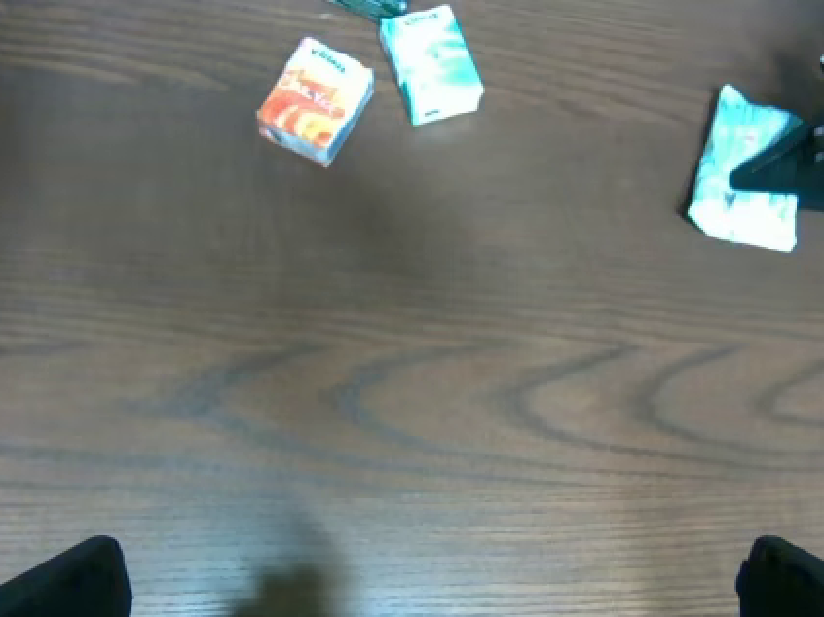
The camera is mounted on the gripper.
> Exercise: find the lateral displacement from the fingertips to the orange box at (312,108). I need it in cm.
Left by 7.5 centimetres.
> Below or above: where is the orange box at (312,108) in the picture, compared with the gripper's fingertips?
Above.
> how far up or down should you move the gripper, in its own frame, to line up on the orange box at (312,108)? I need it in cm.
Up by 3.4 centimetres.
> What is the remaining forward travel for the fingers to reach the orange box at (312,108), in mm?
Approx. 371 millimetres.
